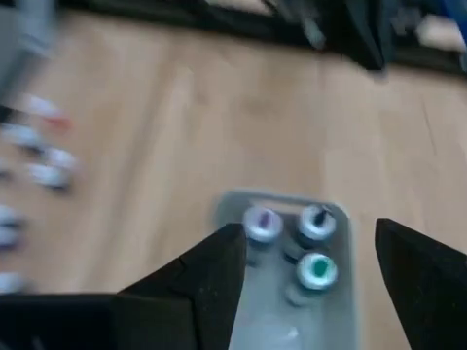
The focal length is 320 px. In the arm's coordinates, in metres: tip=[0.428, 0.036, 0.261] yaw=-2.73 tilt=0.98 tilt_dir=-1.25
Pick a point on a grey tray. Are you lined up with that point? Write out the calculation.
Grey tray: at (322, 322)
Spot straight below the gripper: (255, 339)
Gap right in the image: about 0.069 m
Gap up in the image: about 0.018 m
Image right, in the arm's axes = (cos(yaw), sin(yaw)) = (cos(-2.73), sin(-2.73)) = (-0.916, -0.400)
Image up, in the arm's axes = (-sin(yaw), cos(yaw)) = (0.400, -0.916)
Move = gap right * image right + gap up * image up = 0.069 * (-0.916, -0.400) + 0.018 * (0.400, -0.916) = (-0.056, -0.044) m
New position = tip + move = (0.428, 0.036) + (-0.056, -0.044) = (0.372, -0.008) m
Length of the move = sqrt((-0.056)^2 + (-0.044)^2) = 0.071 m
Lined up (within 0.02 m)? 0.071 >= 0.02, so no
